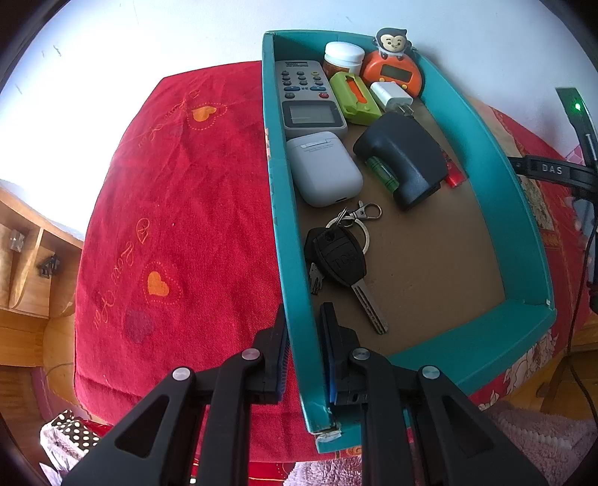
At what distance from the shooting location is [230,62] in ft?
0.717

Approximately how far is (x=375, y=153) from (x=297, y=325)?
0.132 meters

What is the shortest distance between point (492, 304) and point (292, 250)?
0.580 ft

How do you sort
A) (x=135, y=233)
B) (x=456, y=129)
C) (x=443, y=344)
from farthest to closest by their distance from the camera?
1. (x=456, y=129)
2. (x=135, y=233)
3. (x=443, y=344)

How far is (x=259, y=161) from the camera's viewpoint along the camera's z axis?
16.7cm

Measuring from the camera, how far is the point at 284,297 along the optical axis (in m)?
0.091

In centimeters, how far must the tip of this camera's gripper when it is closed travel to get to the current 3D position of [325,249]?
4.0

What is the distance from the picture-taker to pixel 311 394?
2.98 inches

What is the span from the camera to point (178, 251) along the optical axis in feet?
0.469

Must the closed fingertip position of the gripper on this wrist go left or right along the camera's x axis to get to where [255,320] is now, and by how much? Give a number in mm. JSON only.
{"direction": "left", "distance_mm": 28}

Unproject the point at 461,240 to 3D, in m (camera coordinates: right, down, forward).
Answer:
(0.130, -0.009, 0.157)

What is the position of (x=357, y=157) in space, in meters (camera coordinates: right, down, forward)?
(0.043, -0.075, 0.170)

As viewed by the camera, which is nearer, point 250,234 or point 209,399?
point 209,399

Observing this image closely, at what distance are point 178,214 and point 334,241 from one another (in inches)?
4.48

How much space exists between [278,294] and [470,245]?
159 mm

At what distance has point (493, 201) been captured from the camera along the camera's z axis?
148 mm

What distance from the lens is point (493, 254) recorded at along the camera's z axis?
154 mm

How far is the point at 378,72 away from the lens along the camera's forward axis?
0.183 metres

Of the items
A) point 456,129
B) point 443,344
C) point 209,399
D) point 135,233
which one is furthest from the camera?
point 456,129

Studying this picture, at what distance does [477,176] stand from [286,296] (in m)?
0.203

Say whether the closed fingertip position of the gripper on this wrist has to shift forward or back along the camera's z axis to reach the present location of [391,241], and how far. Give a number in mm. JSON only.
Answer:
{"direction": "forward", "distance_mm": 22}

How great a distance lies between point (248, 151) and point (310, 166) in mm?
59

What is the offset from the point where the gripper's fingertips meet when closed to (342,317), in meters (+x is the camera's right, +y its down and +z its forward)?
(0.024, 0.006, 0.006)

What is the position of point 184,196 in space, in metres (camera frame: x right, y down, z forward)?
(-0.090, -0.042, 0.156)

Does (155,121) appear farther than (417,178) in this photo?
Yes

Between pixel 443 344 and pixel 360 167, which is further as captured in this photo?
pixel 360 167

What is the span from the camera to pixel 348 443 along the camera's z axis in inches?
2.78
